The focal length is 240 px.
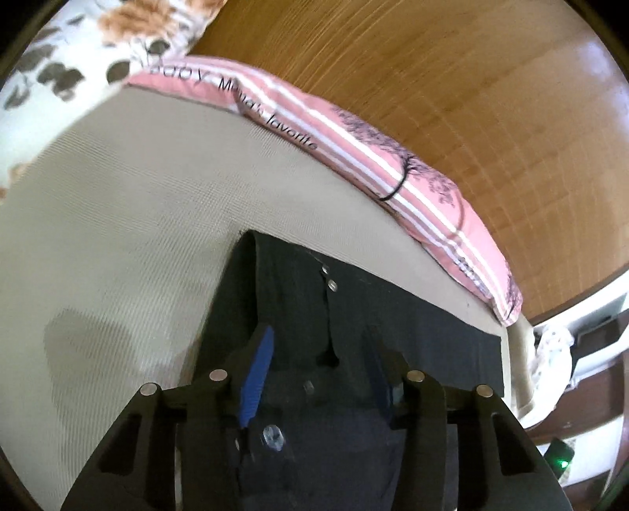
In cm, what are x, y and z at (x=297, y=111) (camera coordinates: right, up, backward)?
(-2.3, 19.4, -25.9)

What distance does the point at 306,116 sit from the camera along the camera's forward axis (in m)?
0.263

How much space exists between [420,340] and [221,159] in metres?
0.340

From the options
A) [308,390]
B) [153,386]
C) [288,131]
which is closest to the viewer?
[153,386]

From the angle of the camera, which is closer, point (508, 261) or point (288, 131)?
point (288, 131)

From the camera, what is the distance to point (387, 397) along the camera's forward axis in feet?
0.232

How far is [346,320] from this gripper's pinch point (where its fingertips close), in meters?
0.113

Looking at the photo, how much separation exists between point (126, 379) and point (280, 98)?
1.089ft

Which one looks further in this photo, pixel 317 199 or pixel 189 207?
pixel 317 199

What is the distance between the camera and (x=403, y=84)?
1.087 ft

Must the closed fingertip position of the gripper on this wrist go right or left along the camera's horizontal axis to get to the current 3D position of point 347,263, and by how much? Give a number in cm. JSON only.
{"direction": "right", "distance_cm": 3.5}

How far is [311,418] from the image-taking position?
17.3 centimetres

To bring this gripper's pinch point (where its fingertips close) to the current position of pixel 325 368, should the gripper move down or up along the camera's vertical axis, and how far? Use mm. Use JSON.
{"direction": "down", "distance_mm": 55}

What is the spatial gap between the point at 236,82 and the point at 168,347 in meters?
0.296

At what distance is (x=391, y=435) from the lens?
0.213 m

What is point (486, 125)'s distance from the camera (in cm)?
33.8

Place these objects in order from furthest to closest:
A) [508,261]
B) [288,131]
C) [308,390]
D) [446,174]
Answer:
1. [508,261]
2. [446,174]
3. [288,131]
4. [308,390]

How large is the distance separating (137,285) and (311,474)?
0.212 m

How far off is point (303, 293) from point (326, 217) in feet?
0.377

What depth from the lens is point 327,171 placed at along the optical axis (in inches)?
12.51

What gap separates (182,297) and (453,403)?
0.185 metres

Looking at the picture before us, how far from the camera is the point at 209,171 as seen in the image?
218 millimetres

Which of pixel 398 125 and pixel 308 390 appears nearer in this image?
pixel 308 390

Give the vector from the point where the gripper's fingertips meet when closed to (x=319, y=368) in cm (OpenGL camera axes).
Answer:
(0.3, -5.3, -6.5)

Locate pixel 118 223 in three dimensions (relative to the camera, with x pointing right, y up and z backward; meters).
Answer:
(-0.165, 0.035, -0.150)

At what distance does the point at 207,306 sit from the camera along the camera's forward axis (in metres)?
0.177

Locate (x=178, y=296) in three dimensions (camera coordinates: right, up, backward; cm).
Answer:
(-10.7, -2.4, -16.5)
